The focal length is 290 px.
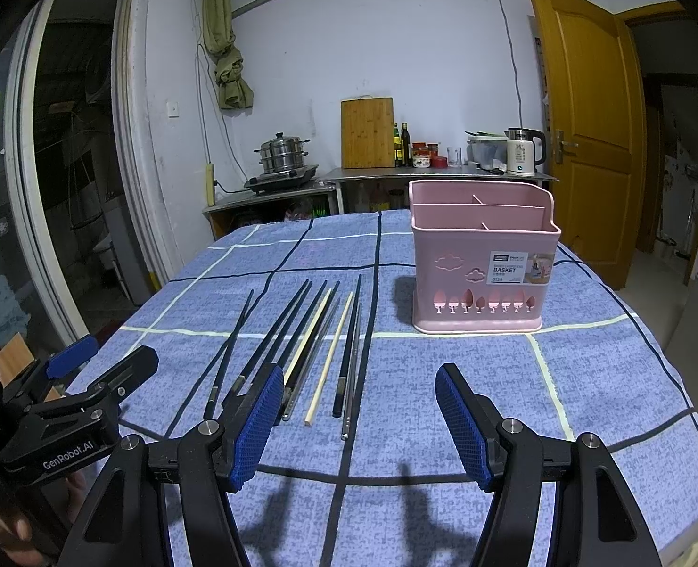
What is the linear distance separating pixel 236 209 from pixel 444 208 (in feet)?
5.029

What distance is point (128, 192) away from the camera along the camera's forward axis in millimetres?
1085

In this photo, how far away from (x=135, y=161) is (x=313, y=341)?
1.339 m

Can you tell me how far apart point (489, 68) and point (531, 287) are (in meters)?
1.776

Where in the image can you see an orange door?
[590, 97]

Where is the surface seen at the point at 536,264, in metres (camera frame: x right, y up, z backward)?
(0.175, 0.020, -0.231)

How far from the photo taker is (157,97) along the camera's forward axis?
94.1cm

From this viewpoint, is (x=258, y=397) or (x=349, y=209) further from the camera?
(x=349, y=209)

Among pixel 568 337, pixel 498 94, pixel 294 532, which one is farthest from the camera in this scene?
pixel 498 94

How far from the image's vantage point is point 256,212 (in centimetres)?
155.5

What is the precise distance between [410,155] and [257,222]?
37.50 inches

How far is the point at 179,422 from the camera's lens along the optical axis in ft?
0.694

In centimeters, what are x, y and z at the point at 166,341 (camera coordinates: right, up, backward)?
(-24.3, -7.4, -32.5)

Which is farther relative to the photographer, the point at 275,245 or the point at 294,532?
the point at 275,245

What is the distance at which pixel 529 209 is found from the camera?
250 millimetres

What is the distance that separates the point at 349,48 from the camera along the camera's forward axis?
1.332 meters

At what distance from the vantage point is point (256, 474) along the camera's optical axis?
16.6 centimetres

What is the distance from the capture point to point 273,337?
1.028 feet
